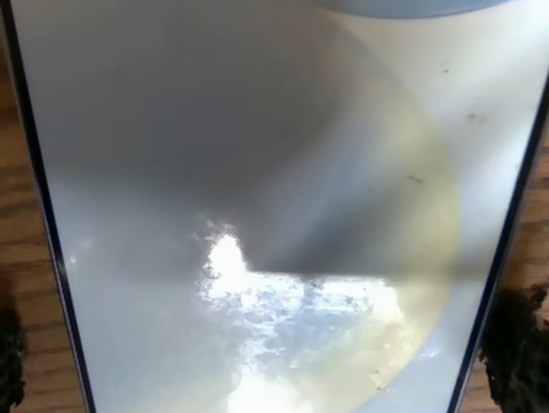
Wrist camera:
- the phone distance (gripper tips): 2 in.
